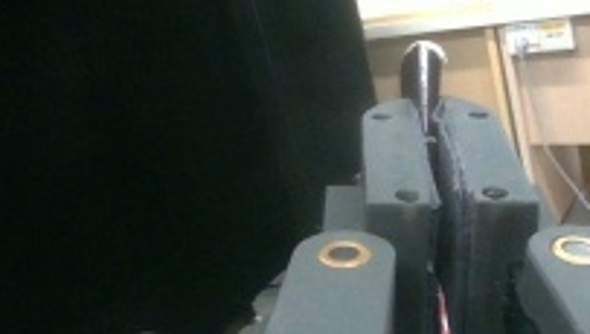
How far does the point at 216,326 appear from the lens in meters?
1.63

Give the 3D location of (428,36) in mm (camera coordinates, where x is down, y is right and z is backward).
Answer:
(-362, 372, -1702)

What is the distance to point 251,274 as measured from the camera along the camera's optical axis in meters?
1.70

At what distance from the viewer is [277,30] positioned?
1499 mm

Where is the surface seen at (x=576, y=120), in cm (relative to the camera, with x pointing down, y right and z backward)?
(-11.8, 72.9, -156.1)

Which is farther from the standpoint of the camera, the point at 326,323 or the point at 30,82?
the point at 30,82

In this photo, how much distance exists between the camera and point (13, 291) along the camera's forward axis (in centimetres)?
124.7

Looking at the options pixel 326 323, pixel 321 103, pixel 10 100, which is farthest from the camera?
pixel 321 103

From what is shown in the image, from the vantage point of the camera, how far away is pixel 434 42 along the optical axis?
169.6 cm

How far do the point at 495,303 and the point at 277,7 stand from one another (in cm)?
144.7

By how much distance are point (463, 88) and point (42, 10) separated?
41.75 inches

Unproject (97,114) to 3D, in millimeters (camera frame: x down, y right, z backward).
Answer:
(-110, -399, -1339)

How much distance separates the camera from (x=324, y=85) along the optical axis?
150.3 centimetres

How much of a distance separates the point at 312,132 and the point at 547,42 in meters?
0.63

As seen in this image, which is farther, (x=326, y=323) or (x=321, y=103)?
(x=321, y=103)

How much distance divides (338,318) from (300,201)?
5.265ft

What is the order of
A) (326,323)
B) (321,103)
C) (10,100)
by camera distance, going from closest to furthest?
(326,323) < (10,100) < (321,103)

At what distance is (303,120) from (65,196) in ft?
1.86

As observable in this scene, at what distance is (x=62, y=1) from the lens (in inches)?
49.62

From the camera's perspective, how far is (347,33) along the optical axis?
141.2 centimetres

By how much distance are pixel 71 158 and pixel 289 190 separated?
562mm

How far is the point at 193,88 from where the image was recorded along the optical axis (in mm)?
1503

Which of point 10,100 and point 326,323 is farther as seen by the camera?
point 10,100
